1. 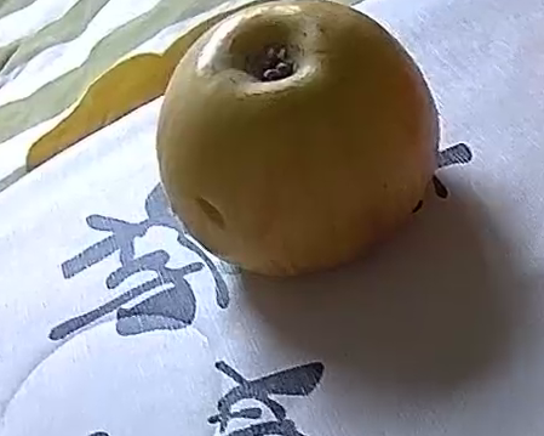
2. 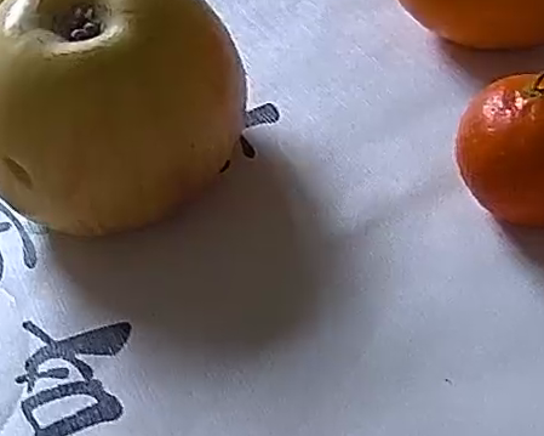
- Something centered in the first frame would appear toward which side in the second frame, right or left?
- Left.
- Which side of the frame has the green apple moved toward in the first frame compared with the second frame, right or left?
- Right.
